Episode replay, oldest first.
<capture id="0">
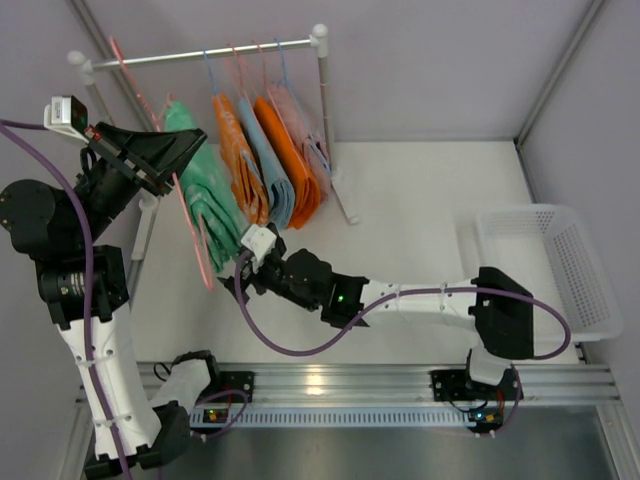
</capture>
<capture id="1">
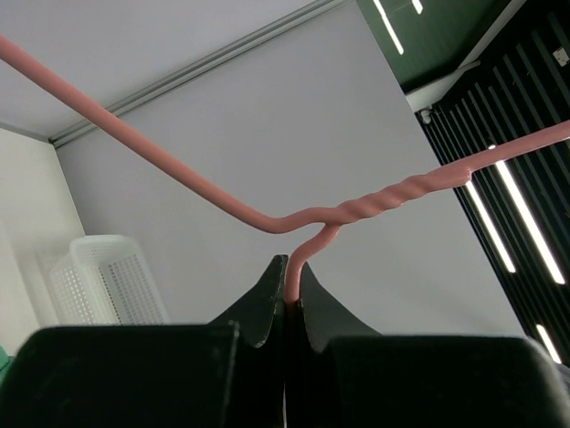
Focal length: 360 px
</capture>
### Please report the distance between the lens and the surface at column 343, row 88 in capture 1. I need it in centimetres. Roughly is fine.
Looks like 95 cm.

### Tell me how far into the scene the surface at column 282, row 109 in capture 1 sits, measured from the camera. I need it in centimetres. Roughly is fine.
It's roughly 96 cm from the lens.

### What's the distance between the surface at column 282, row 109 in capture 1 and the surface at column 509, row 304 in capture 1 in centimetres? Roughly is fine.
About 75 cm, straight-line.

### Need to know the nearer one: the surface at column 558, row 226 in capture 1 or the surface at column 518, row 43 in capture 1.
The surface at column 518, row 43 in capture 1 is in front.

